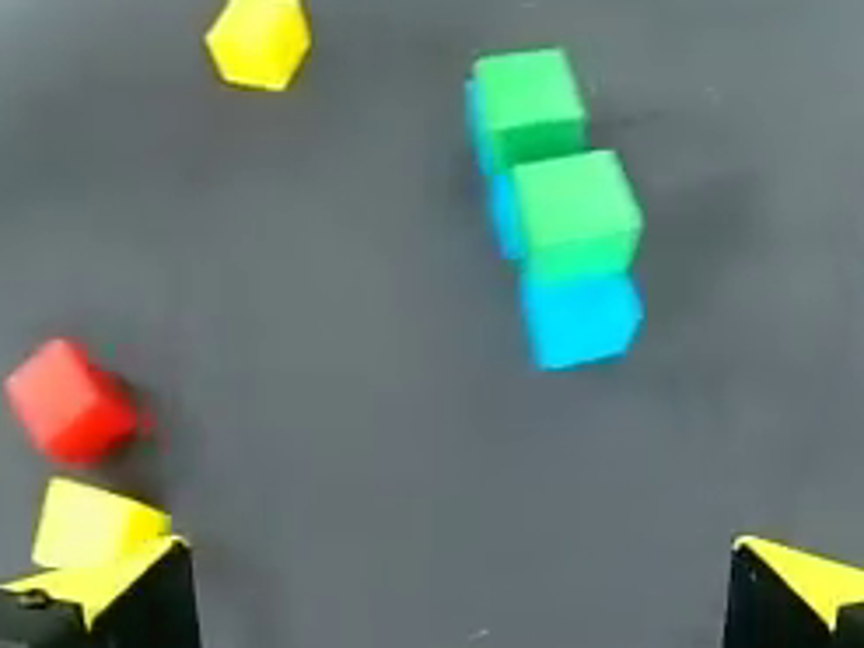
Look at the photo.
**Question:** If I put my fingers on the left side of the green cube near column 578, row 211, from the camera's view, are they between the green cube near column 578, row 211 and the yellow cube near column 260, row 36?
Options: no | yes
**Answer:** yes

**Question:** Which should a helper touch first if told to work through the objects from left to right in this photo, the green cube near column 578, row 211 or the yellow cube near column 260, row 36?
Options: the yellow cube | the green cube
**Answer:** the yellow cube

